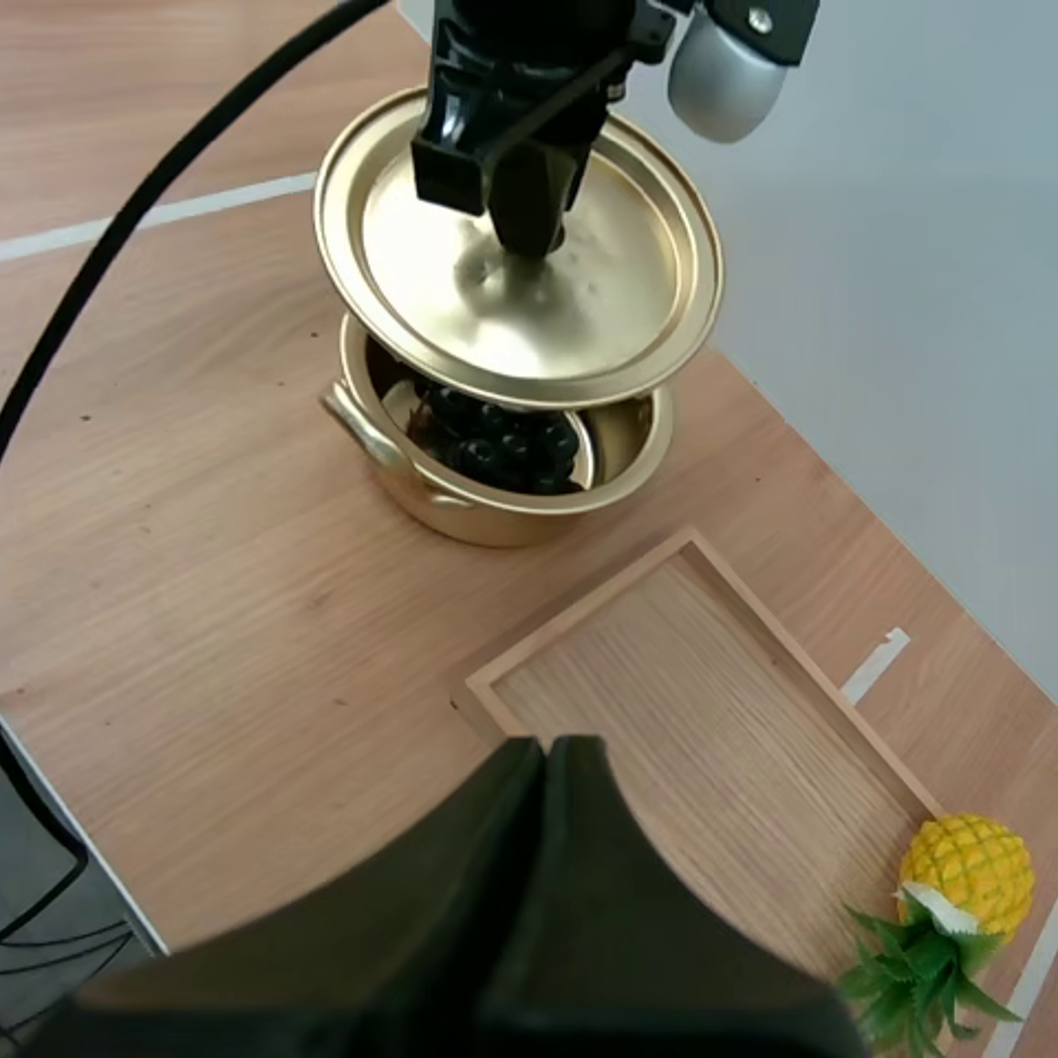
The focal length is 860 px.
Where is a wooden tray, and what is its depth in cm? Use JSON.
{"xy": [688, 728], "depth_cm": 42.2}
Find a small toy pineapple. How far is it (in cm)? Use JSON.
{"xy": [946, 904], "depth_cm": 36.6}
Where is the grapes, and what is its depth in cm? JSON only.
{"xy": [501, 444], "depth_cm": 41.0}
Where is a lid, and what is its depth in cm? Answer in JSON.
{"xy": [600, 283], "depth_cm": 37.2}
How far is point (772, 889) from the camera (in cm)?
39.6
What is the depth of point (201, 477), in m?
0.397
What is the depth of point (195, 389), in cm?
41.8
